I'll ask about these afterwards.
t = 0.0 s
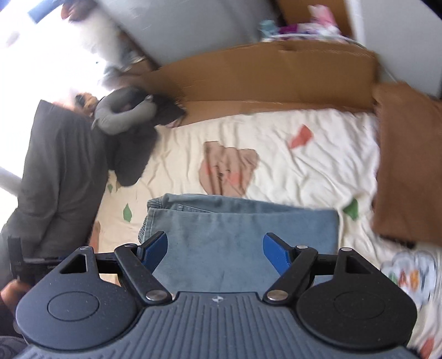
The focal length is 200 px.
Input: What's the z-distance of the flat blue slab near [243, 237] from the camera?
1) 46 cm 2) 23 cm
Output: 1)
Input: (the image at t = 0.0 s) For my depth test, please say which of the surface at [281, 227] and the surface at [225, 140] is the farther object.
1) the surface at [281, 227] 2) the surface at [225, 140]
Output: 2)
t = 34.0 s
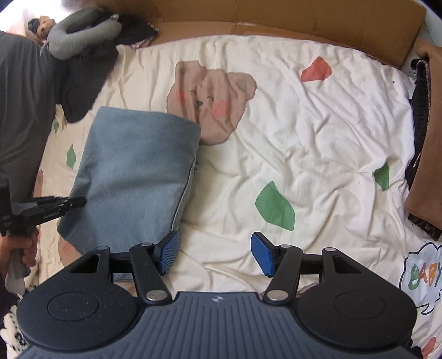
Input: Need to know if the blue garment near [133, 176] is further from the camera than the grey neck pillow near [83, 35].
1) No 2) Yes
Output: 1)
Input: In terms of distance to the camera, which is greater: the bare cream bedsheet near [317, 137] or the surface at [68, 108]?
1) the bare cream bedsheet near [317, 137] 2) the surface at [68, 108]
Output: 2)
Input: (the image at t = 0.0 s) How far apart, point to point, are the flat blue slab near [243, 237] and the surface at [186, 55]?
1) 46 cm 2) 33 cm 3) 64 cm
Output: 3)
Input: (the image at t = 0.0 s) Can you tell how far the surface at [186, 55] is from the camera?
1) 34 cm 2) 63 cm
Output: 2)
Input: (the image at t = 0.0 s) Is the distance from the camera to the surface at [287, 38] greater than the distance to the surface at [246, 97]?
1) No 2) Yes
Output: 1)
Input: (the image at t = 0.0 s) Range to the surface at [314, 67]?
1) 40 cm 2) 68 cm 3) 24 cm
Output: 1)
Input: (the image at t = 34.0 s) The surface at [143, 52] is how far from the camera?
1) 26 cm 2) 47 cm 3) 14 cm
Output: 2)
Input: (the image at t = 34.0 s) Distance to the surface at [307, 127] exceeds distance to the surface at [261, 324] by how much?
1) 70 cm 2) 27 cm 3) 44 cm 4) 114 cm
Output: 2)
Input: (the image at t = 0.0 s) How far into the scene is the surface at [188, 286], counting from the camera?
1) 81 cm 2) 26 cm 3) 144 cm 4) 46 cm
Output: 4)
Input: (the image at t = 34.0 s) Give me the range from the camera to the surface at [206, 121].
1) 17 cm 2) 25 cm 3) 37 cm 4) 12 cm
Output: 3)
